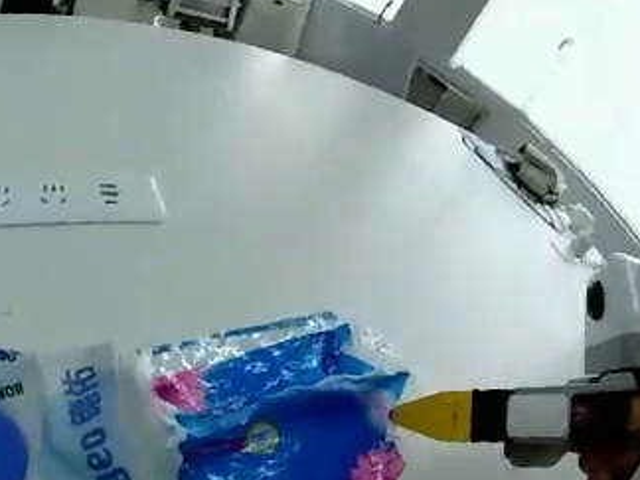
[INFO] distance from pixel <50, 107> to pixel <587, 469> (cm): 51
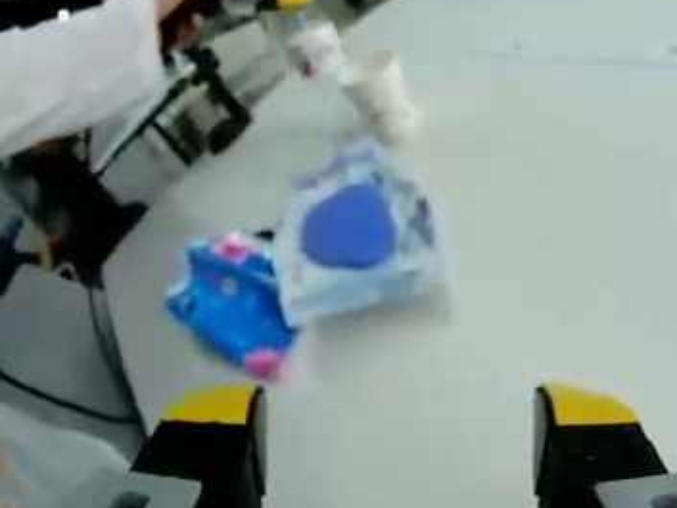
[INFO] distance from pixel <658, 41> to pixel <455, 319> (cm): 37
